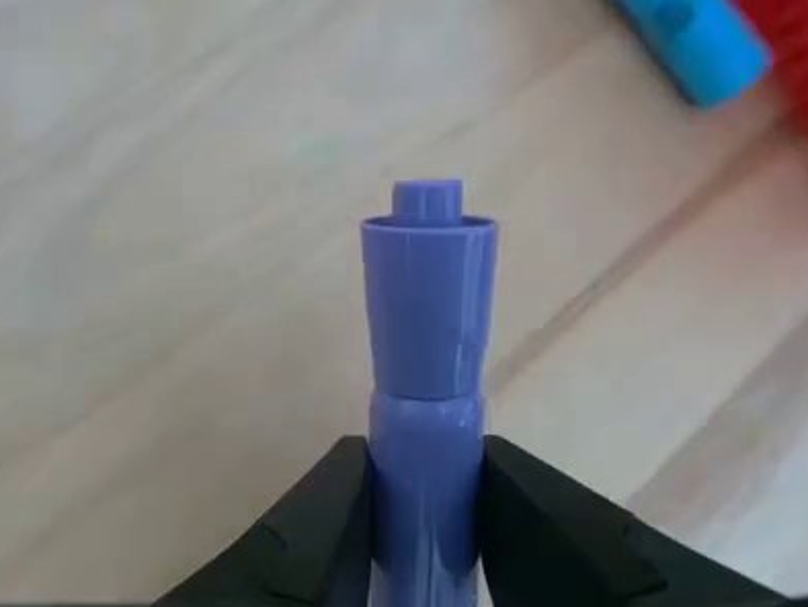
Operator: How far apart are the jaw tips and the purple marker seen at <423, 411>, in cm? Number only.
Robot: 2.5
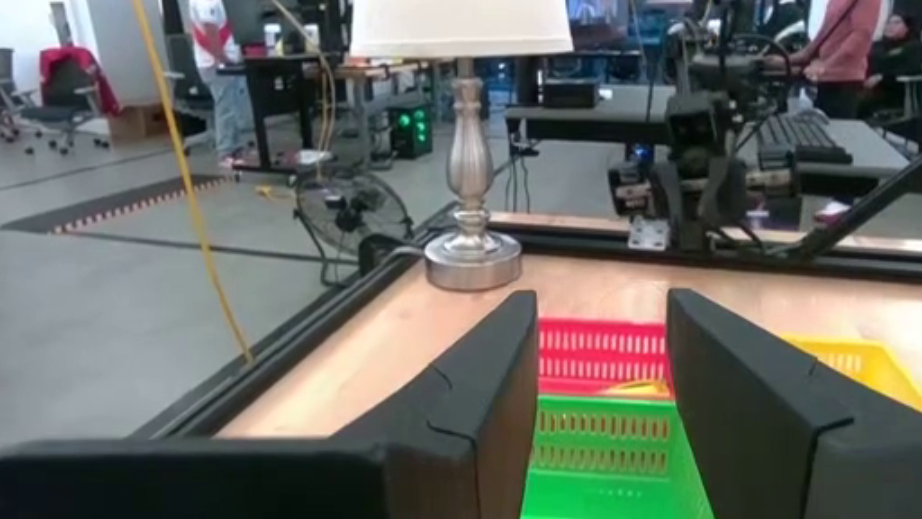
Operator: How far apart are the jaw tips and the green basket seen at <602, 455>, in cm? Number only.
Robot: 33.2
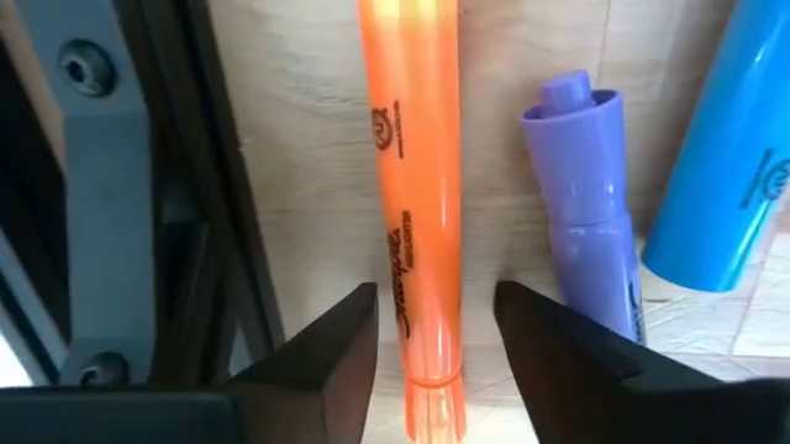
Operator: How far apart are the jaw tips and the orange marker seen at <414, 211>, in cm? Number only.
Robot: 3.9
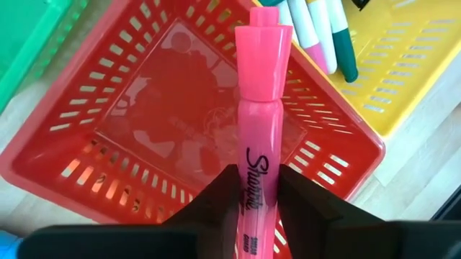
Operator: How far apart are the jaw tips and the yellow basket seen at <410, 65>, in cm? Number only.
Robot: 12.8
